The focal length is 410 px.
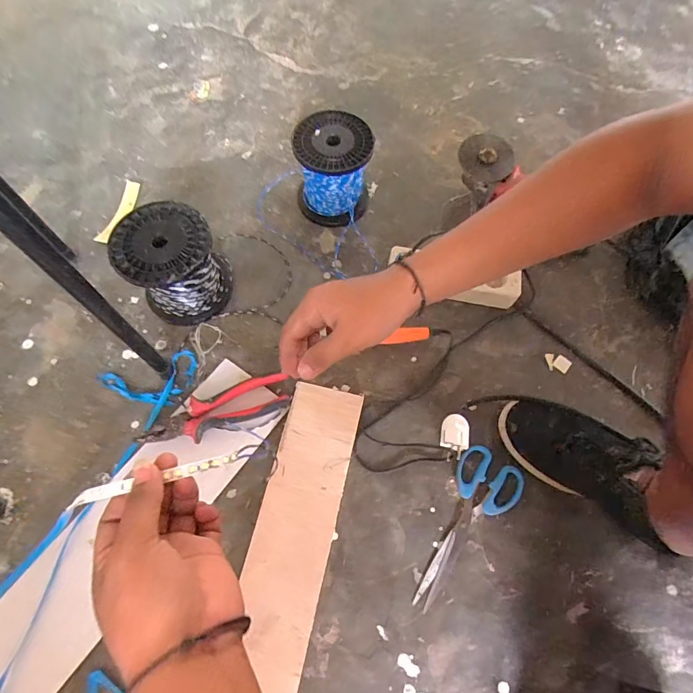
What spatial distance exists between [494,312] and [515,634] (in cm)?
42.0

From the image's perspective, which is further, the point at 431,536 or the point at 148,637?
the point at 431,536

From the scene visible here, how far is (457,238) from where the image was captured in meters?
0.346

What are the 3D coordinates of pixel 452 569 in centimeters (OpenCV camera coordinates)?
(12.9, 27.2, 49.4)

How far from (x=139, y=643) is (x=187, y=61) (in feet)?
3.287

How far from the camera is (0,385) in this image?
56.8cm

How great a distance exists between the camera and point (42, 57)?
2.600 feet

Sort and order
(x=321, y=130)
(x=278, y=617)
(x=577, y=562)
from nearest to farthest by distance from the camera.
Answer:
(x=278, y=617), (x=577, y=562), (x=321, y=130)

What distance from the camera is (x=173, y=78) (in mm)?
818

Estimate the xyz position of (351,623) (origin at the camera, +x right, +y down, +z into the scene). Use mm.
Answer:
(6, 322, 471)

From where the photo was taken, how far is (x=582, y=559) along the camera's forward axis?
1.660 feet

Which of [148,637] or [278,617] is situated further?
[278,617]

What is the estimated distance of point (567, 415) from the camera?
53.4 cm

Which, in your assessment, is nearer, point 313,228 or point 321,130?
point 321,130

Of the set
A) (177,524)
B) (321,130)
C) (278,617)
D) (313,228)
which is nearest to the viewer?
(177,524)

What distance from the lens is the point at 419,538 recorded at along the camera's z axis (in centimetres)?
50.7

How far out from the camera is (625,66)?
2.979 feet

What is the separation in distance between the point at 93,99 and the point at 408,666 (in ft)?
3.485

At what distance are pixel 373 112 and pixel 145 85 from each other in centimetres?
45.1

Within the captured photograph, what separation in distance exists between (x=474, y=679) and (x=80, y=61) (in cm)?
121.9

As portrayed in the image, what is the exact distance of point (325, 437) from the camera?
0.534 meters

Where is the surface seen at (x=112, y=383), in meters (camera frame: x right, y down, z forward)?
(-0.328, 0.052, 0.568)

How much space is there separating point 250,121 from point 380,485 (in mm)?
694
